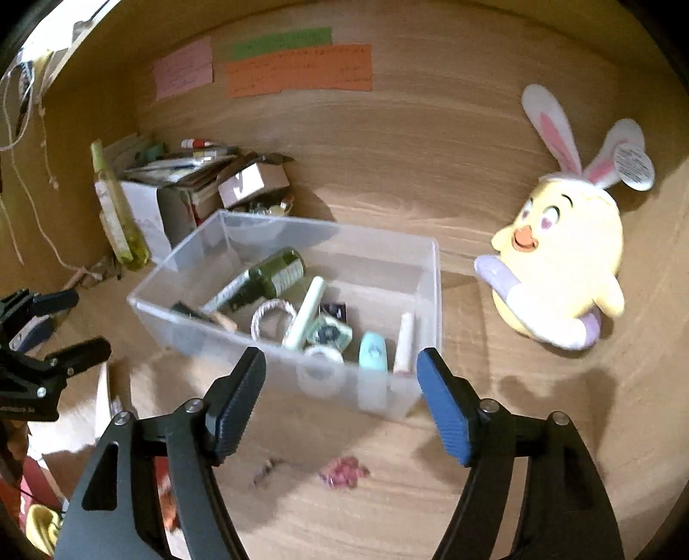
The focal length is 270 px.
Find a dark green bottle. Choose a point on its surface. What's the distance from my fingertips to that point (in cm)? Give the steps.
Where the fingertips would meet: pixel (341, 359), depth ≈ 12.9 cm
Dark green bottle: pixel (271, 276), depth ≈ 26.3 cm
Forward = object depth − fingertip depth = 26.3 − 12.9 = 13.4 cm
Right of the fingertips ≈ -6.9 cm
Down from the fingertips ≈ -4.7 cm
Total distance = √(forward² + right² + down²) = √(13.4² + (-6.9)² + (-4.7)²) = 15.8 cm
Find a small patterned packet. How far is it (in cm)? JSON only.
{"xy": [330, 334], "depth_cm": 23.1}
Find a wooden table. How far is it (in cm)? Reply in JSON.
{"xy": [463, 323], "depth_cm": 26.7}
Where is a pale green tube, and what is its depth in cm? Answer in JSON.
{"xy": [308, 310], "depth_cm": 25.6}
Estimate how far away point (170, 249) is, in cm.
30.8
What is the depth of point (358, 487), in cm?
15.2
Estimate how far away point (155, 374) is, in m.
0.214
